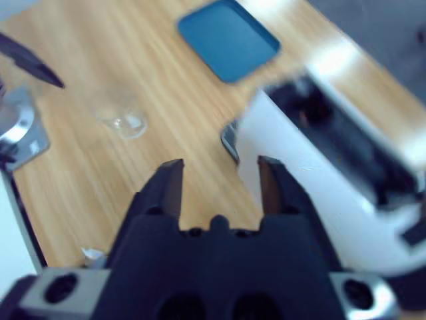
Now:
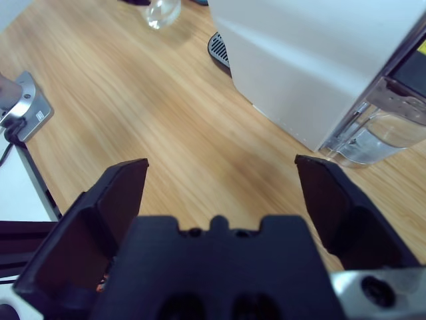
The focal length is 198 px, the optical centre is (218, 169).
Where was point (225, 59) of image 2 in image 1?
[235, 150]
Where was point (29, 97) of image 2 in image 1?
[26, 124]
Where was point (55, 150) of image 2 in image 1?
[46, 190]
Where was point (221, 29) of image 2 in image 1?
[242, 158]
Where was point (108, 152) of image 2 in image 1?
[104, 207]
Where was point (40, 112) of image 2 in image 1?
[35, 143]
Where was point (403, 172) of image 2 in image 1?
hidden
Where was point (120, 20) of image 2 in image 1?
[138, 67]
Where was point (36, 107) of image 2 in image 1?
[32, 136]
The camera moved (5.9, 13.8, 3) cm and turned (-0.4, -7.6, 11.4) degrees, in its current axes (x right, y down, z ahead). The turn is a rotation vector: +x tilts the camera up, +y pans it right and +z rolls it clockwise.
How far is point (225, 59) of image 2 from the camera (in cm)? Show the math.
Same point in image 1: (235, 150)
Lens distortion: small
Corrected for the turn = (235, 150) rotated by (0.4, 7.6, -11.4) degrees = (257, 143)
Shift in y = 143 - 59 = 84 px
Pixels from centre = 143 - 169 = -26 px
Depth = (focal length · move down - pixels from centre · move ahead) / shift = (198 · 13.8 - (-26) · 3) / 84 = (2732.4 - (-78)) / 84 = 2810.4 / 84 = 33.5 cm
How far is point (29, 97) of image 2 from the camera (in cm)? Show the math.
Same point in image 1: (26, 124)
Lens distortion: too large to triangulate
Depth by eye ≈ 42.3 cm
